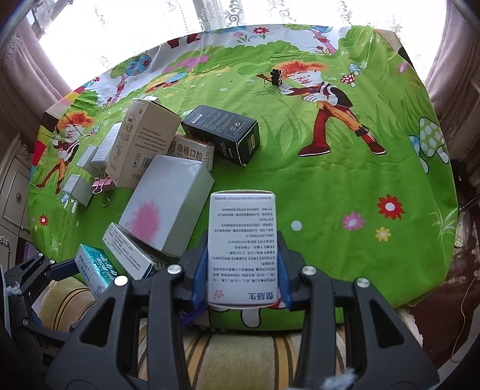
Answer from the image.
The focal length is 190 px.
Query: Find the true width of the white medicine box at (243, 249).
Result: Approximately 3.9 centimeters.
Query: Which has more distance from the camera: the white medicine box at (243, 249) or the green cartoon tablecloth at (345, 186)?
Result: The green cartoon tablecloth.
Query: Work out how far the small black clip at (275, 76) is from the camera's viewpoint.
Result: Approximately 26.2 centimeters.
